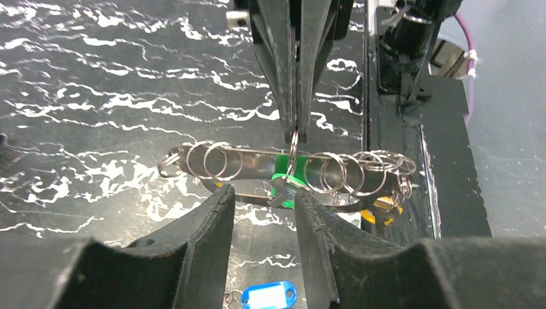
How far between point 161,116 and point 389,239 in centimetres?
29.5

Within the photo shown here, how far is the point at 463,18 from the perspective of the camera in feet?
1.516

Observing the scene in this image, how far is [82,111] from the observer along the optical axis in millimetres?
353

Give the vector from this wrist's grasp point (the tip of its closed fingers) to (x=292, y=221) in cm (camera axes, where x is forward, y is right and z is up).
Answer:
(13.0, 2.7, -4.6)

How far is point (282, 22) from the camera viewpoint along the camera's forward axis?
0.129 meters

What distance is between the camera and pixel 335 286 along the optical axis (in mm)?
61

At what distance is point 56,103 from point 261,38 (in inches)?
13.01

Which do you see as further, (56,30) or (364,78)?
(56,30)

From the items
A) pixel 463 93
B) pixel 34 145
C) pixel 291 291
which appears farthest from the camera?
pixel 463 93

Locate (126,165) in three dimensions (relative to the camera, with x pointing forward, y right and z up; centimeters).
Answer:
(31.1, -15.9, -1.0)

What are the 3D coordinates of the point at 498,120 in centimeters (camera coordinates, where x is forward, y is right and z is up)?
(34.8, 29.2, 4.6)

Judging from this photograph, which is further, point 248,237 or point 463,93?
point 463,93

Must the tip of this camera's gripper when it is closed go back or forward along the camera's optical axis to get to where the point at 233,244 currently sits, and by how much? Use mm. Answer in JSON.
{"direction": "forward", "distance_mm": 118}

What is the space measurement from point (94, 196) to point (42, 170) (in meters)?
0.075

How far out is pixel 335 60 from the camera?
404mm

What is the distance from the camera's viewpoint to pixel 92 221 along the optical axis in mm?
278

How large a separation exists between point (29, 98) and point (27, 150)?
0.088 m

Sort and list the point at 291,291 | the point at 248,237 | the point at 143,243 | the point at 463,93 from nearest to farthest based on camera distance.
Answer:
the point at 143,243 → the point at 291,291 → the point at 248,237 → the point at 463,93

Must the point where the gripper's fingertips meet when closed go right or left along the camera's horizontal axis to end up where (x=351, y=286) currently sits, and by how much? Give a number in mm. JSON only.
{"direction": "right", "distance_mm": 18}

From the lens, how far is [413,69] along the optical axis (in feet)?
1.241

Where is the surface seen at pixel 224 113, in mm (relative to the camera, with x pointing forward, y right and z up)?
(351, -55, 55)

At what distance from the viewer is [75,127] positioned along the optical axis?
339 mm

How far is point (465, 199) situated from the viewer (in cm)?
29.1

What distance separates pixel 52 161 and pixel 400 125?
415 millimetres

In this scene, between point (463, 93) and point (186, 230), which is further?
point (463, 93)

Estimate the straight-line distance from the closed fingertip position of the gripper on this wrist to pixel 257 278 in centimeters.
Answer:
13.7

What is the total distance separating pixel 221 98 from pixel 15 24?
0.385 meters
